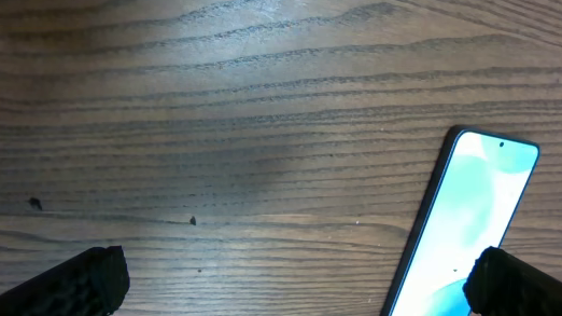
Depth-wise, along the approach, the phone lies in front of the fingers by 4.8 inches.
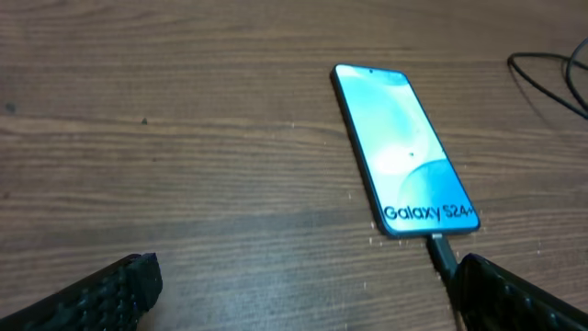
Depth-wise, along the approach, the phone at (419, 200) lies in front of the fingers by 3.8 inches.
